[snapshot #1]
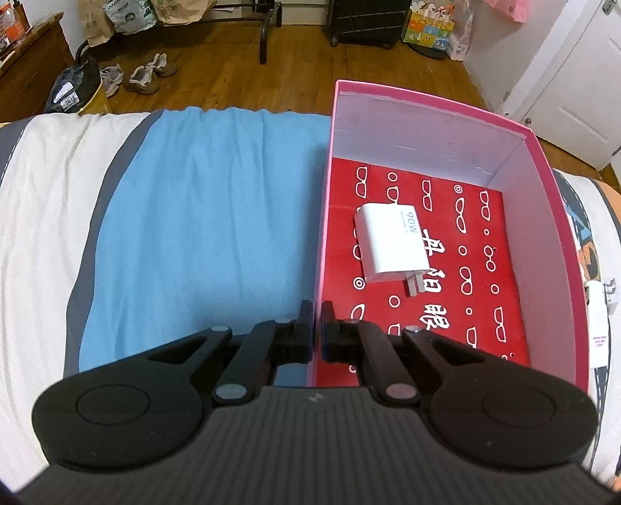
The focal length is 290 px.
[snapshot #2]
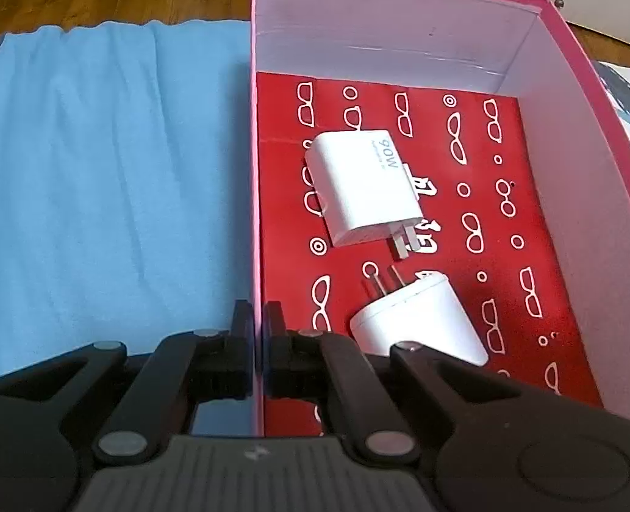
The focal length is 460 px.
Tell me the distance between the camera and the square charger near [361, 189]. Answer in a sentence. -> Measured from the camera, the square charger near [361, 189] is 0.238 m away.
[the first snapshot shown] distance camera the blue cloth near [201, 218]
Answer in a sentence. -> The camera is separated from the blue cloth near [201, 218] by 0.270 m.
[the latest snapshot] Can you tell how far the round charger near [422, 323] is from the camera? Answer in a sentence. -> The round charger near [422, 323] lies at roughly 0.224 m from the camera.
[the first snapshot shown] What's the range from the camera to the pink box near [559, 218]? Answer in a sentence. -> Along the camera's viewing axis, the pink box near [559, 218] is 0.181 m out.
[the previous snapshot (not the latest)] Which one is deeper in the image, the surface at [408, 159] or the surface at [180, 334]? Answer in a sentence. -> Of the surface at [180, 334] and the surface at [408, 159], the one farther from the camera is the surface at [408, 159].
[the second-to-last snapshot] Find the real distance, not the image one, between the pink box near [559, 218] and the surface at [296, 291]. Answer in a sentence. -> The direct distance between the pink box near [559, 218] and the surface at [296, 291] works out to 0.244 m.
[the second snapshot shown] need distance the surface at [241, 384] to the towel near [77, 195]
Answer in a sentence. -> Measured in 3D, the distance from the surface at [241, 384] to the towel near [77, 195] is 0.221 m.
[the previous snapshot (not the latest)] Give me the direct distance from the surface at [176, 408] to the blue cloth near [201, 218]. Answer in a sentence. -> The blue cloth near [201, 218] lies at a distance from the surface at [176, 408] of about 0.241 m.
